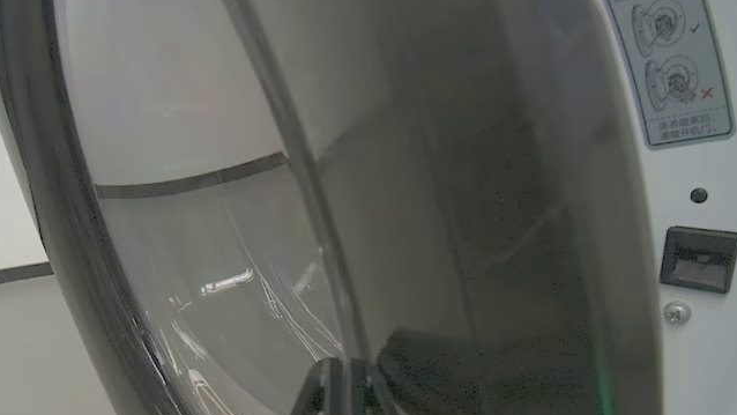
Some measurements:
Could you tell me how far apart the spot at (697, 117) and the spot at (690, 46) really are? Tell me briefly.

19 millimetres or so.

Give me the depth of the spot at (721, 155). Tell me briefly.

168 millimetres or so.

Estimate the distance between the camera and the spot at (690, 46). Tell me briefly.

It's 164 millimetres away.

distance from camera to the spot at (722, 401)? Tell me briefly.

It's 183 millimetres away.

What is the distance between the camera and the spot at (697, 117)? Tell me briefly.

169 millimetres, roughly.

